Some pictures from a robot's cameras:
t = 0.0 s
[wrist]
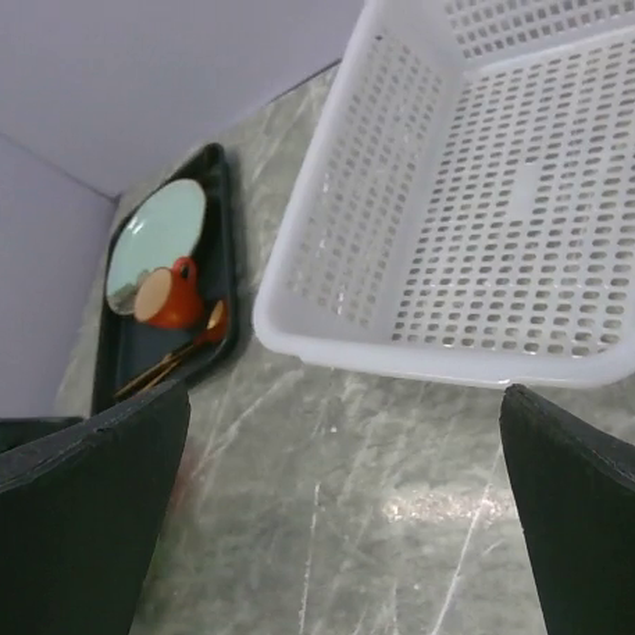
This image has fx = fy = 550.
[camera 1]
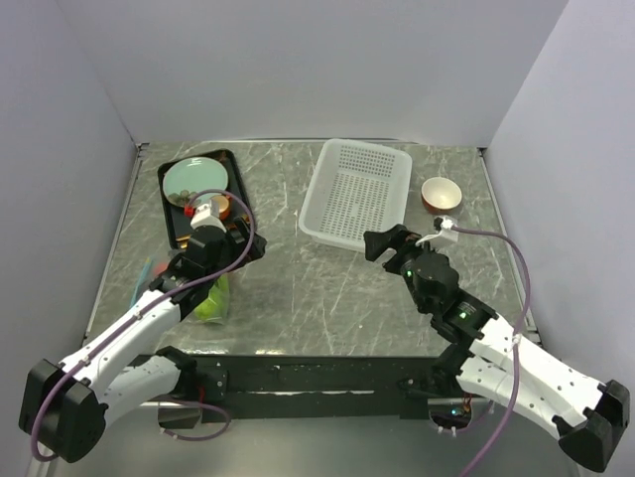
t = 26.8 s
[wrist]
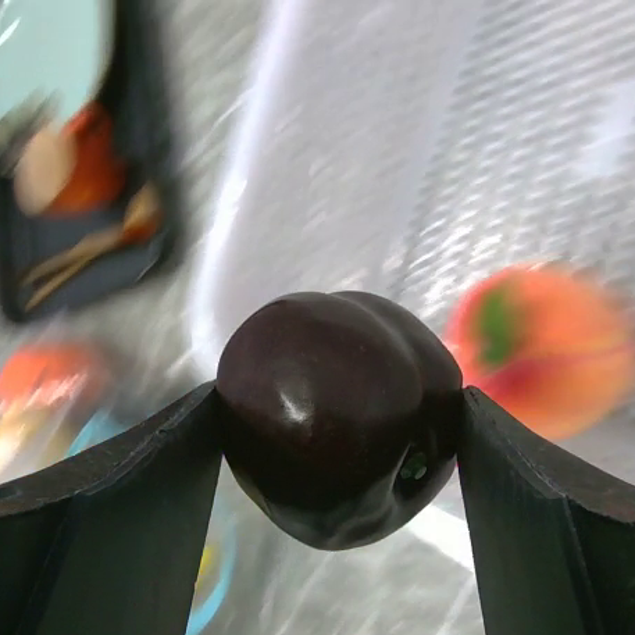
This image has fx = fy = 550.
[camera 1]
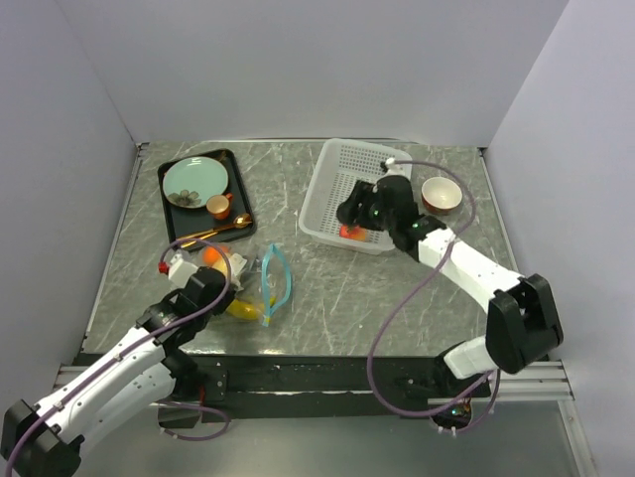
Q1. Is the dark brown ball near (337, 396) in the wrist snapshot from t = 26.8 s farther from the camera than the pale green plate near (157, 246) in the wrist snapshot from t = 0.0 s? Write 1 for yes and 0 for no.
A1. 0

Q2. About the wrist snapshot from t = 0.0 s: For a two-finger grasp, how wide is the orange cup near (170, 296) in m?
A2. Approx. 0.065 m

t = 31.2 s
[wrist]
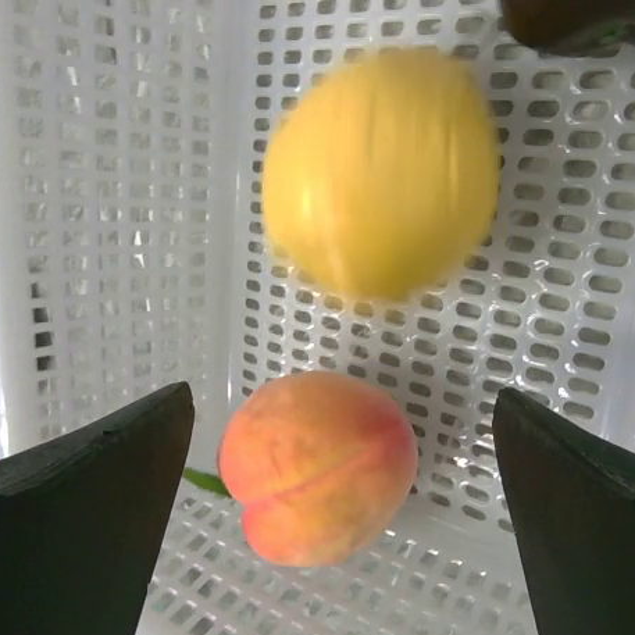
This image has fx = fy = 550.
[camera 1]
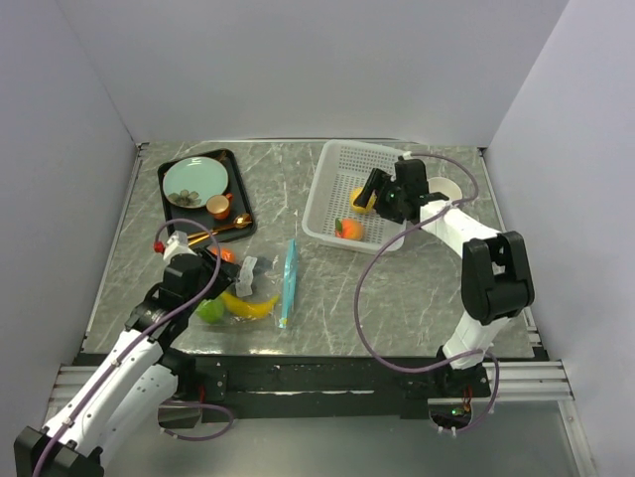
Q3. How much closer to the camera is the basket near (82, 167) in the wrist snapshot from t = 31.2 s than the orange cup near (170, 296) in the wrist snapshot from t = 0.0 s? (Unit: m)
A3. 0.355 m

